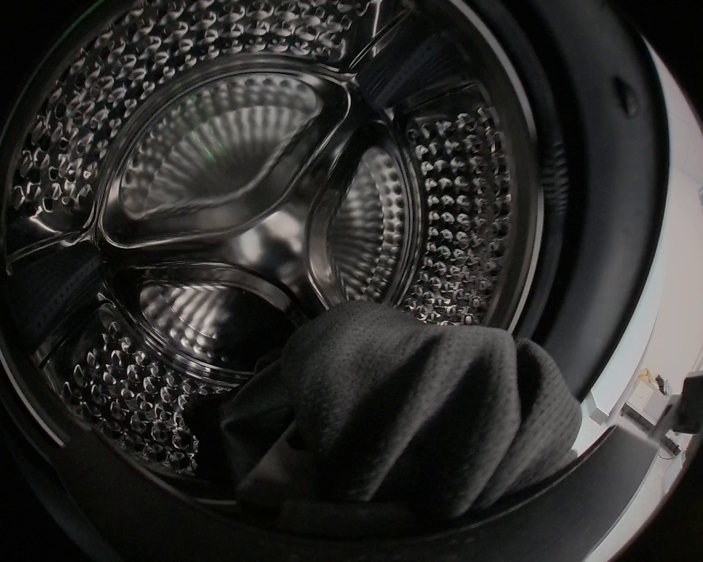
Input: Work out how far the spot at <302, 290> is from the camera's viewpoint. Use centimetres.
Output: About 25.5 centimetres from the camera.
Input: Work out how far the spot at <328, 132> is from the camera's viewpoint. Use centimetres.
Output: About 20.9 centimetres from the camera.
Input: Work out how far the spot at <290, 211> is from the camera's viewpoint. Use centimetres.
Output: About 21.1 centimetres from the camera.
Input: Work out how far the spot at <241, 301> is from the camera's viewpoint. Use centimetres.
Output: About 22.6 centimetres from the camera.
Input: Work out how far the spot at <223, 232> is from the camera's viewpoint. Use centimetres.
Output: About 19.0 centimetres from the camera.
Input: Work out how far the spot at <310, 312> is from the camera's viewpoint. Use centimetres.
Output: About 26.9 centimetres from the camera.
